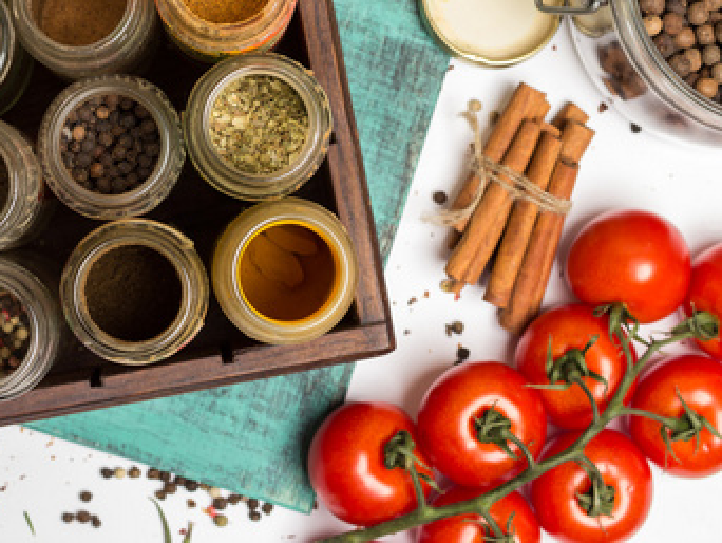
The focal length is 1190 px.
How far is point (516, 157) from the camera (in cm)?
48.9
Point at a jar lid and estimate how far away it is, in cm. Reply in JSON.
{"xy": [486, 1], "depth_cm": 50.3}
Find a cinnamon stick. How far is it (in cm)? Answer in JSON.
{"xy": [522, 225], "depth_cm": 48.9}
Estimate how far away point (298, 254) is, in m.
0.40
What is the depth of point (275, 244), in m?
0.40
